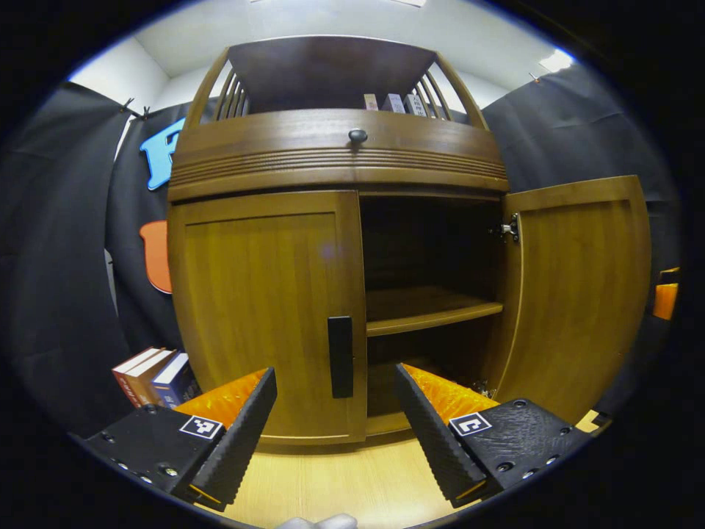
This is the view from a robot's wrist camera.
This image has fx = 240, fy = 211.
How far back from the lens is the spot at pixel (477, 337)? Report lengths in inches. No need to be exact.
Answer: roughly 17 in
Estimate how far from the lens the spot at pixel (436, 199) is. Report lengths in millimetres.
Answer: roughly 350 mm
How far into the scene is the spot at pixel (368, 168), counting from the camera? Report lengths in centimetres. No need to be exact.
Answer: roughly 29 cm
